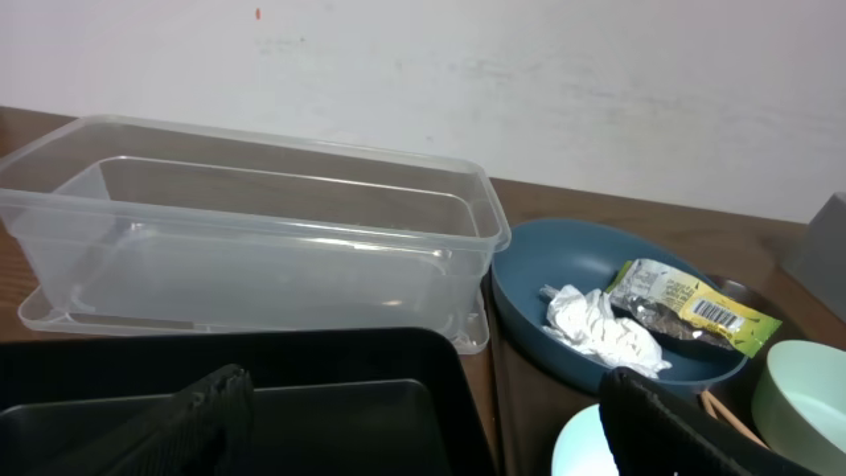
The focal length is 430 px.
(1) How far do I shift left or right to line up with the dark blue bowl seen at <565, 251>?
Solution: 13.4 cm to the right.
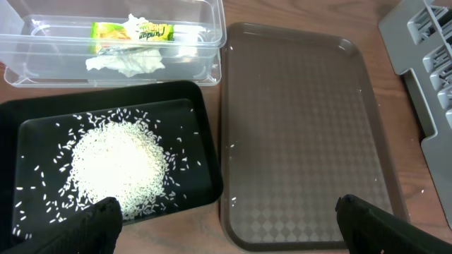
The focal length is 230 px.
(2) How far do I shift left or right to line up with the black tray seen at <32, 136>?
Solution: 27.4 cm to the left.
